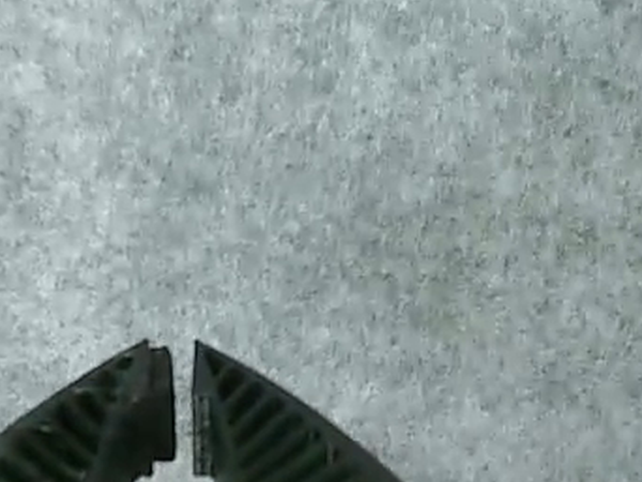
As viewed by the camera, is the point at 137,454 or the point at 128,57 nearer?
the point at 137,454

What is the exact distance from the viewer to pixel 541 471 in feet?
0.629

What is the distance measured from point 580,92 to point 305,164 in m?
0.061

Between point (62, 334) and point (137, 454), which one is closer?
point (137, 454)

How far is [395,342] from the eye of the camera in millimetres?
185

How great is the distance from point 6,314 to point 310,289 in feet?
0.209

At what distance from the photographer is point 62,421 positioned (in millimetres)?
110

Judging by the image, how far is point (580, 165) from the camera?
191 mm

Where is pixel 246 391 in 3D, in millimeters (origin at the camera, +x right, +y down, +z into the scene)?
(-11, 22, 122)

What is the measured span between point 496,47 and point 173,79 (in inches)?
2.69

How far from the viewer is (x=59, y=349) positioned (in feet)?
0.564

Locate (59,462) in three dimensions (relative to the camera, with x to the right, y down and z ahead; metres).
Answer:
(-0.032, 0.027, 0.101)

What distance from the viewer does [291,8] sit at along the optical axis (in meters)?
0.178

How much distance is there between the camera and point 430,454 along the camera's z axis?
187mm

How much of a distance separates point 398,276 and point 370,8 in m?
0.057

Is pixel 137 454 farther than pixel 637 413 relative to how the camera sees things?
No

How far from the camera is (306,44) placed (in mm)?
179

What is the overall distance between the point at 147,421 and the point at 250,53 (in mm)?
87

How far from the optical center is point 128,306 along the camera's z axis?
174mm

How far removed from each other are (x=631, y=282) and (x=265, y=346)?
8.0 cm

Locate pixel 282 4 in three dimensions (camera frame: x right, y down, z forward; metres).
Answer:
(-0.008, -0.049, 0.178)
